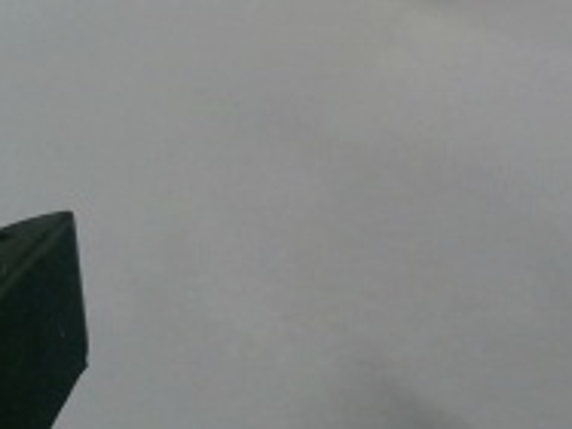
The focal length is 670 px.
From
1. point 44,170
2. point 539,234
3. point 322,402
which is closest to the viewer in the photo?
point 322,402

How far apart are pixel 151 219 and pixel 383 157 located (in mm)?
65

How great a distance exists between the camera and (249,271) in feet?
0.541

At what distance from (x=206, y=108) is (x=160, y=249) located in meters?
0.049

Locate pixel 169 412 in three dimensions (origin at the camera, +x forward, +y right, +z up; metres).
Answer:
(0.146, -0.025, -0.043)

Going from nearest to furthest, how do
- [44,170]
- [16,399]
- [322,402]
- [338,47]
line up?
[16,399] < [322,402] < [44,170] < [338,47]

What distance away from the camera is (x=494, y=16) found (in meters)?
0.215

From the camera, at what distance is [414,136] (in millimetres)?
187

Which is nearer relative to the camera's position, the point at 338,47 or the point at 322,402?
the point at 322,402

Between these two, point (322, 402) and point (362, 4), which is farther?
point (362, 4)

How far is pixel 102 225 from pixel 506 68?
12.7 cm

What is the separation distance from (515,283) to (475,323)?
0.015 m

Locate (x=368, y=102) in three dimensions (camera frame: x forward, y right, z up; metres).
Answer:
(0.196, 0.024, 0.033)

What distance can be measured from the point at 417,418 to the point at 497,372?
0.069ft

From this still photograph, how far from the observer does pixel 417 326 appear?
0.505 feet

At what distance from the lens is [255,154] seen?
0.612ft

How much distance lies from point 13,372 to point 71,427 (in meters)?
0.076

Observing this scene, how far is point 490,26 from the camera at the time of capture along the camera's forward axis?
212 millimetres

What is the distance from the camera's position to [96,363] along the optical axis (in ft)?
0.502

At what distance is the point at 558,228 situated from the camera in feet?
0.547

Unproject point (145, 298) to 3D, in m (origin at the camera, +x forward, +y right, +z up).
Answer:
(0.162, -0.034, -0.020)

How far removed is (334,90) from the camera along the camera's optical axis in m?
0.199
